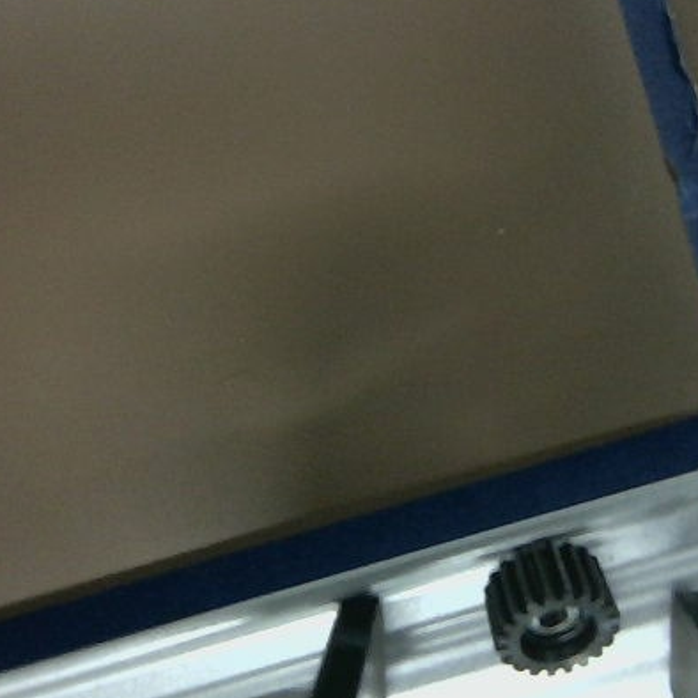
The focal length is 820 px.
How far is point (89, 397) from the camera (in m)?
0.161
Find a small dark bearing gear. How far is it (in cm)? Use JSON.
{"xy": [550, 603], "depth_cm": 13.5}
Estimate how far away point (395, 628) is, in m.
0.154
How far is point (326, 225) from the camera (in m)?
0.160
